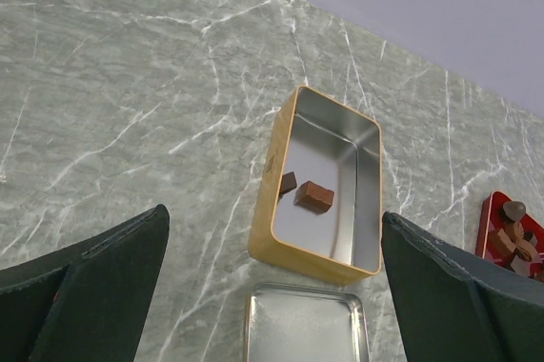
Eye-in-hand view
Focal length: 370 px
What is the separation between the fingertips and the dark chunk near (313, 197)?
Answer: 24.2 cm.
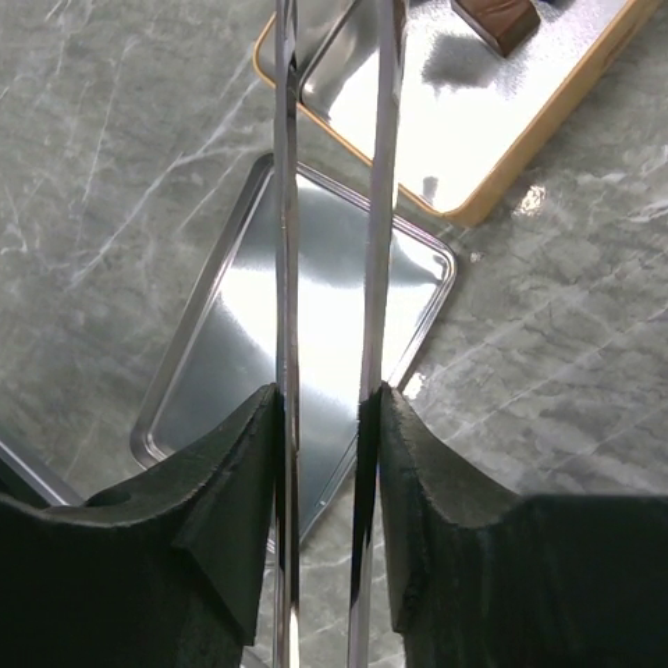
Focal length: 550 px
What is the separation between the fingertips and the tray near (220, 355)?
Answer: 16.9 cm.
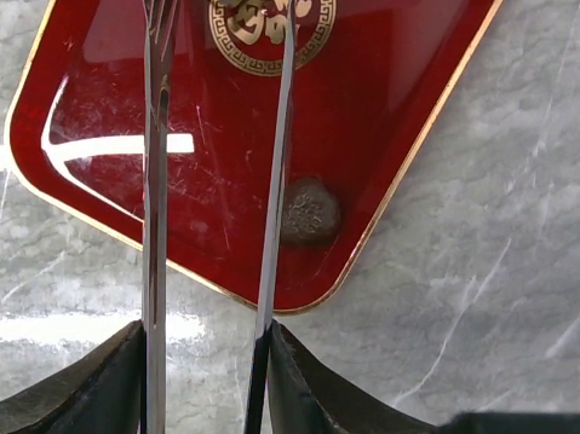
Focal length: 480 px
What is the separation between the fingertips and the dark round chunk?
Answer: 8.2 cm.
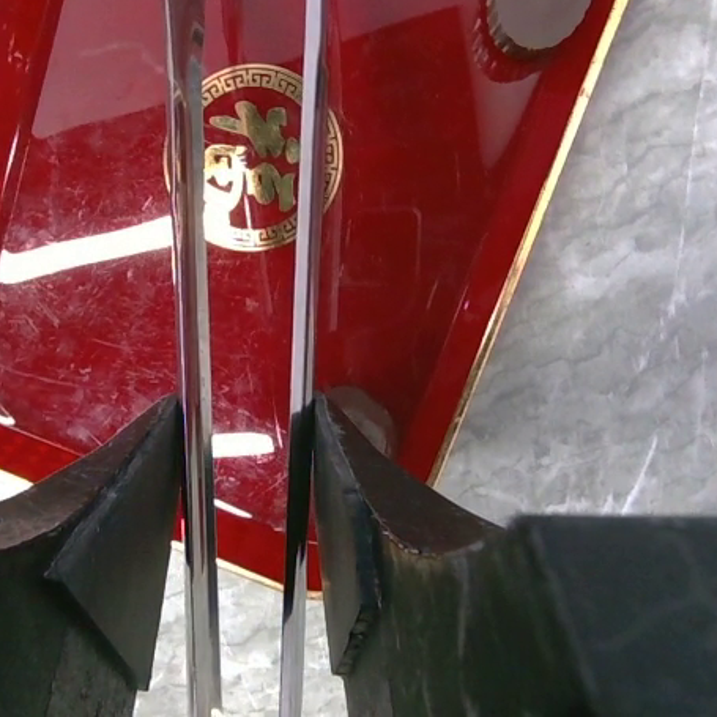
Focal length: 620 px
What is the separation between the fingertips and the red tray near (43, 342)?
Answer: 9.4 cm.
